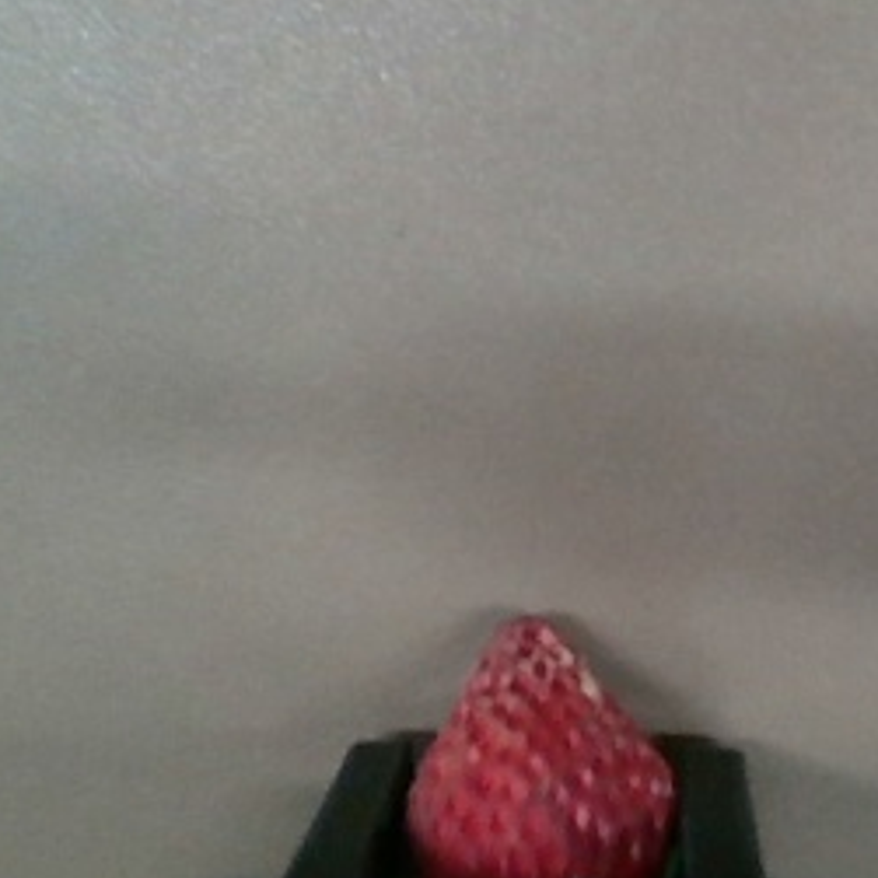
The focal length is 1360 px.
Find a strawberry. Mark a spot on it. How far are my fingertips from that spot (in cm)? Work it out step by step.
Where the fingertips would meet: at (552, 827), depth ~ 16.4 cm
Strawberry: at (543, 799), depth ~ 13.7 cm
Ahead = object depth - fingertip depth = 13.7 - 16.4 = -2.7 cm
Right of the fingertips ~ 0.1 cm
Down from the fingertips ~ -1.3 cm
Total distance = sqrt(ahead**2 + right**2 + down**2) = sqrt((-2.7)**2 + 0.1**2 + (-1.3)**2) = 3.0 cm
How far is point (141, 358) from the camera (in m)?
0.156
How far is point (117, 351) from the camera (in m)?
0.157
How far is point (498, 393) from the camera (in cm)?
15.5
